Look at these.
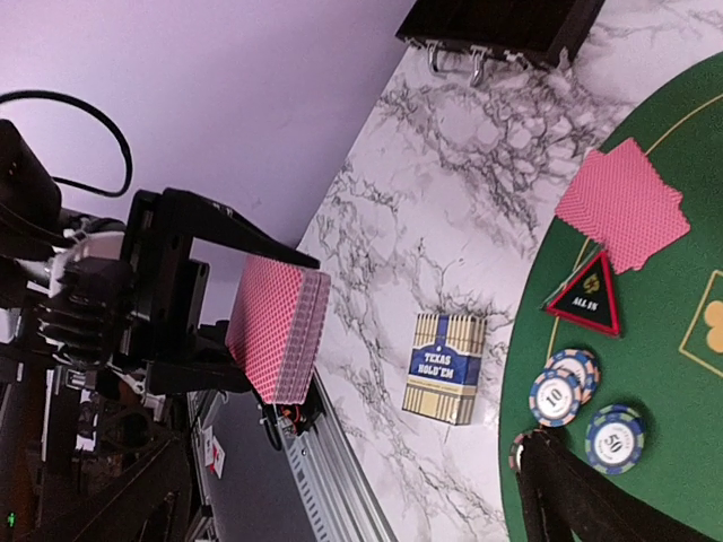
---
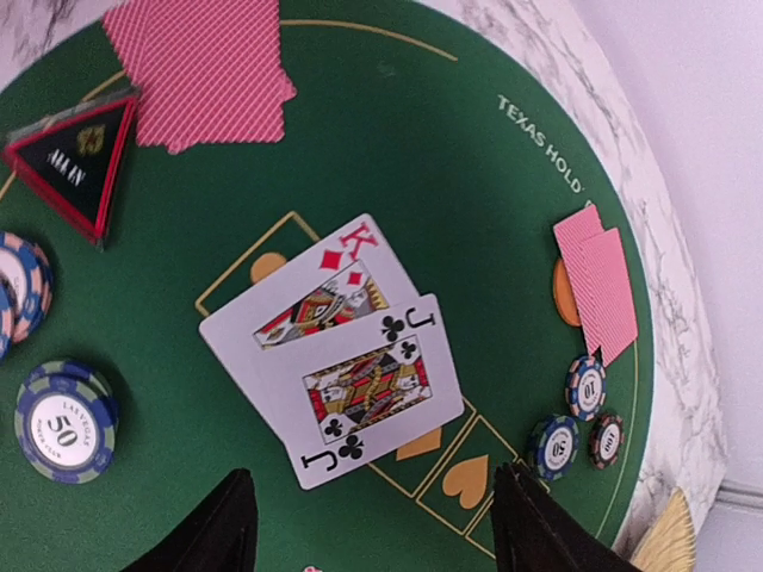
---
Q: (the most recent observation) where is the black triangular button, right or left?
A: Left
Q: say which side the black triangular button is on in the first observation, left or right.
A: Right
